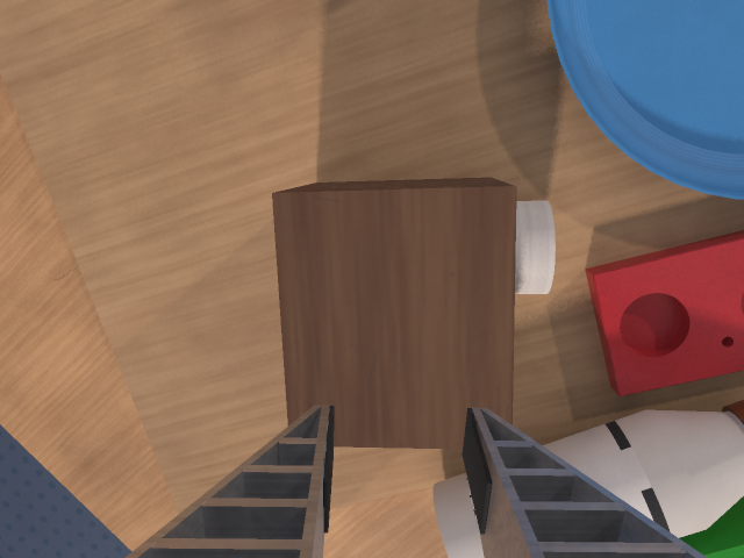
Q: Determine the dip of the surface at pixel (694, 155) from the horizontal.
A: roughly 26 degrees
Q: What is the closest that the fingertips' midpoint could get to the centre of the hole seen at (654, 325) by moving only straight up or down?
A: roughly 3.7 inches
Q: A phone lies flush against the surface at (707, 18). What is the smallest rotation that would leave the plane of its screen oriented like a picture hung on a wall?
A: roughly 90 degrees
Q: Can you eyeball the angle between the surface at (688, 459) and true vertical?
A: roughly 49 degrees
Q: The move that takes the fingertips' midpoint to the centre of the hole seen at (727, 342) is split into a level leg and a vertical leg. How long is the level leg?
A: roughly 4.8 inches
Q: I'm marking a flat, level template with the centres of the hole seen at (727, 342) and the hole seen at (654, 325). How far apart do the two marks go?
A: roughly 1.1 inches
